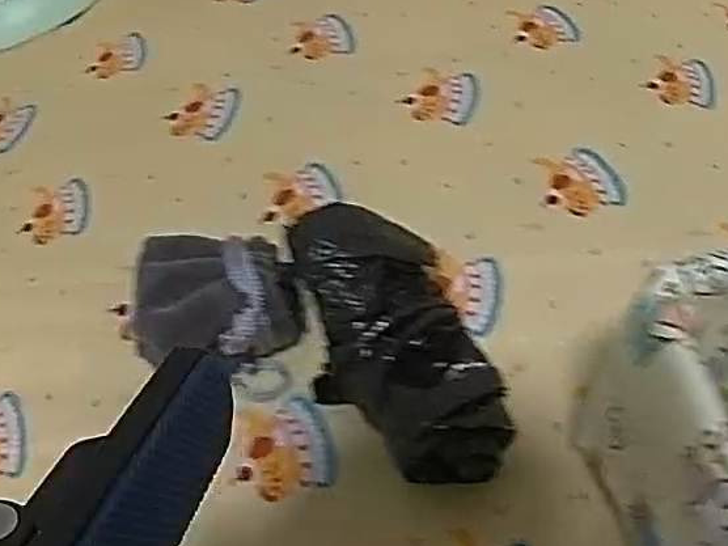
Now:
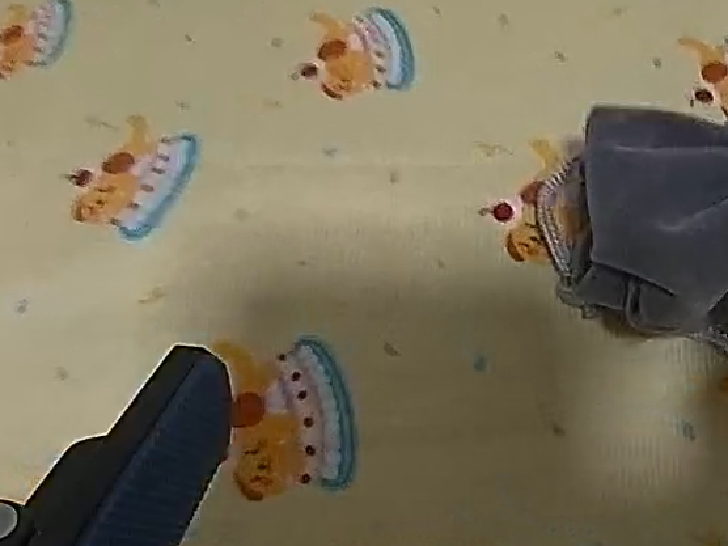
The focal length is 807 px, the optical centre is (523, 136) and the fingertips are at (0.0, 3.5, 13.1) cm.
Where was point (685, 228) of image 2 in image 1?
[170, 312]
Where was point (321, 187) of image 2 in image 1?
[23, 301]
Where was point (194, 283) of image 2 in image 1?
out of view
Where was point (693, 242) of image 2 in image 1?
[175, 321]
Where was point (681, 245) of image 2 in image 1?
[167, 323]
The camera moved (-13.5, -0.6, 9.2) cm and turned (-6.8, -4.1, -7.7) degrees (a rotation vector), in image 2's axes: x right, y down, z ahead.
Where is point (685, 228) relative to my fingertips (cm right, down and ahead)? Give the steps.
In image 1: (170, 312)
Lens distortion: too large to triangulate
Estimated depth ≈ 16.2 cm
Right of the camera = (x - centre x) · depth / focal length = (685 - 523) · 16.2 / 807 = 3.3 cm
Down from the camera = (y - centre y) · depth / focal length = (228 - 136) · 16.2 / 807 = 1.8 cm
From the fingertips = (right, down, depth) - fingertips = (3.3, 1.8, 16.2) - (0.0, 3.5, 13.1) = (3.3, -1.7, 3.1) cm
Would closing now pinch that exact spot? no
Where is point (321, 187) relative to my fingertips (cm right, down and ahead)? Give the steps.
In image 1: (23, 301)
Lens distortion: too large to triangulate
Estimated depth ≈ 20.5 cm
Right of the camera ≈ -5.3 cm
Down from the camera ≈ 1.3 cm
From the fingertips = (right, down, depth) - fingertips = (-5.3, 1.3, 20.5) - (0.0, 3.5, 13.1) = (-5.3, -2.2, 7.4) cm
Would closing now pinch that exact spot? no
